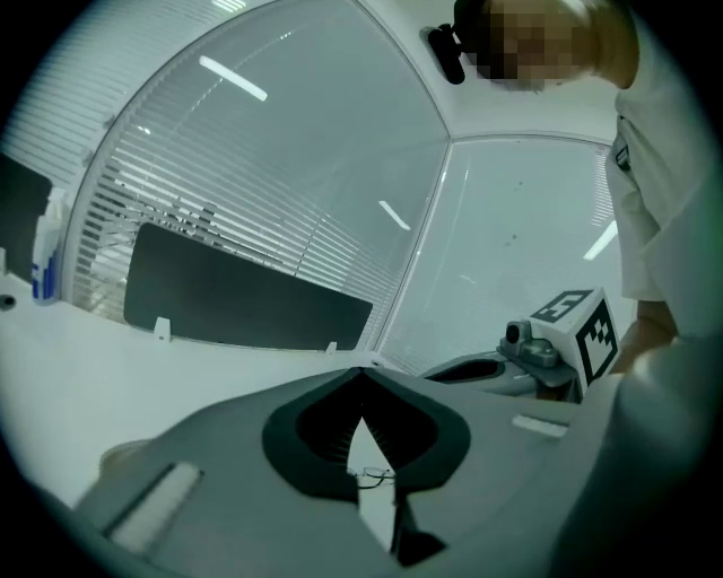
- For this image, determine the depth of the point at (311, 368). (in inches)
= 19.5
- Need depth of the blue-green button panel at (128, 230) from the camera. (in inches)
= not in the image
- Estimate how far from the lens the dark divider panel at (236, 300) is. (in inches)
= 14.9
